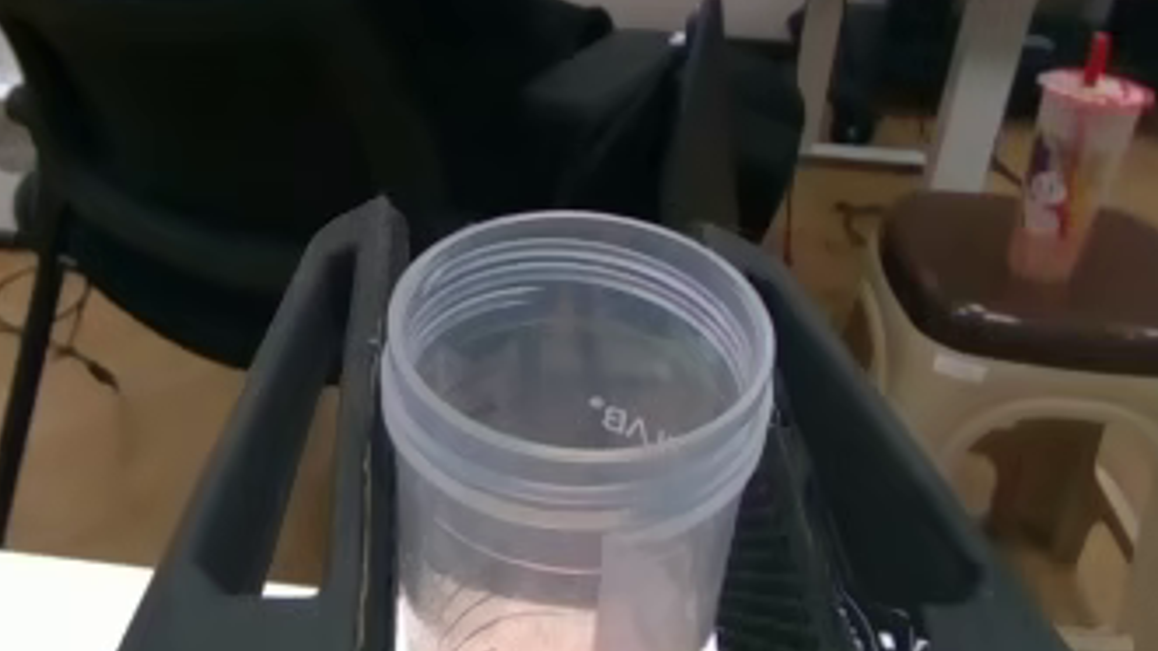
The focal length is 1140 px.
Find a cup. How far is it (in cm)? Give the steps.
Pixel: (1096, 103)
Opposite edges: (1061, 282), (1099, 75)
Span in pixels = sqrt((1099 - 1061)^2 + (282 - 75)^2) = 210 px
True span ≈ 18.3 cm
Depth = focal length * true span / span in pixels = 1140 * 18.3 / 210 = 99.3 cm
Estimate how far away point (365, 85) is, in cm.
77.5
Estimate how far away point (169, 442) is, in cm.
154.7
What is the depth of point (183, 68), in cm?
82.3
